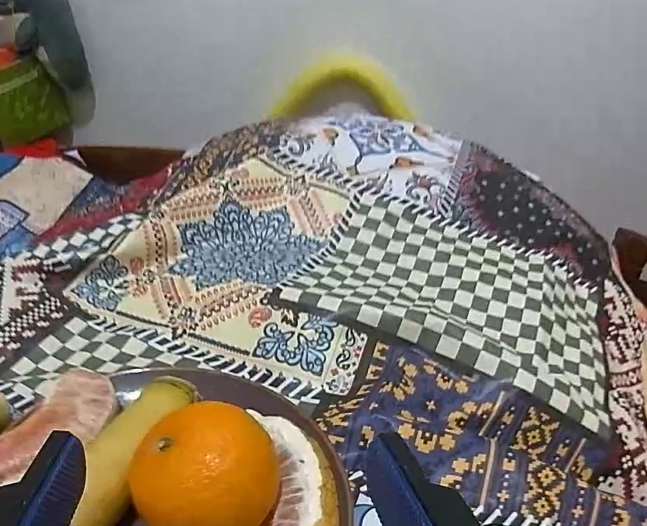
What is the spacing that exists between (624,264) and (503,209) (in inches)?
14.09

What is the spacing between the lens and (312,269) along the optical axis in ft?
1.300

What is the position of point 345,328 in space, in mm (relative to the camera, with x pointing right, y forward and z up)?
(15, 325, -44)

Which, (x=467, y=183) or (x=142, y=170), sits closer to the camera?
(x=467, y=183)

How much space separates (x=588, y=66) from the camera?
1086mm

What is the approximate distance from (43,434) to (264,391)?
12.3cm

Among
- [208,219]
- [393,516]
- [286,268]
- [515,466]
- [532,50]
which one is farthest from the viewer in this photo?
[532,50]

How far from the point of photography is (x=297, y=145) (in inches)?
19.72

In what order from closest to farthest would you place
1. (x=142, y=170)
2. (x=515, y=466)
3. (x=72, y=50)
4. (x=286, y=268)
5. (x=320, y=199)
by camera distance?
(x=515, y=466)
(x=286, y=268)
(x=320, y=199)
(x=142, y=170)
(x=72, y=50)

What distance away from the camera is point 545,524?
8.39 inches

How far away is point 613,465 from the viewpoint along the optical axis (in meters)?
0.269

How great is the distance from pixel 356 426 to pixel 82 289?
0.251 meters

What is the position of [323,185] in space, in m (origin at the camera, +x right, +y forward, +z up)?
(0.002, 0.477, 0.077)

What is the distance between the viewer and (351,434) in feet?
0.841

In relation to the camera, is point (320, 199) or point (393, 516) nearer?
point (393, 516)

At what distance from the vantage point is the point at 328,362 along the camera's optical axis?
312 mm

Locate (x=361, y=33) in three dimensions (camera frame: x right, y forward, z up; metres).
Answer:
(0.128, 1.219, 0.626)

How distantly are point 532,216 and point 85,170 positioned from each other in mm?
821

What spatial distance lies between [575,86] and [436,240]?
1027mm

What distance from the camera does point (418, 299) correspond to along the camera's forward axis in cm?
37.8

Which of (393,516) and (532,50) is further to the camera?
(532,50)

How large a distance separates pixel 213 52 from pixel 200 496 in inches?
55.28

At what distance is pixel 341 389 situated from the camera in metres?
0.302
